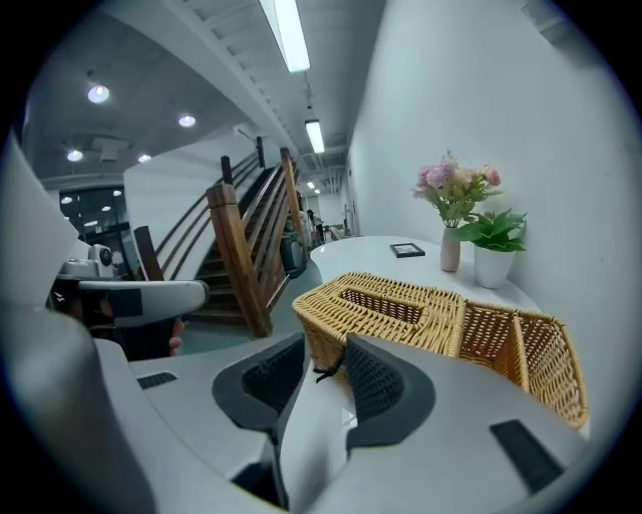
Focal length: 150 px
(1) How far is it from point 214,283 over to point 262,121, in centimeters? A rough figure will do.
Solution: roughly 252 centimeters
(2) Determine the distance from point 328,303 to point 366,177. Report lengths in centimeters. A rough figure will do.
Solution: It's about 221 centimeters.
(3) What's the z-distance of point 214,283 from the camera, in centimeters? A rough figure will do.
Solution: About 195 centimeters from the camera.
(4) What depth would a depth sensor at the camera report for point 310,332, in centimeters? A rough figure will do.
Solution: I'd say 17 centimeters.
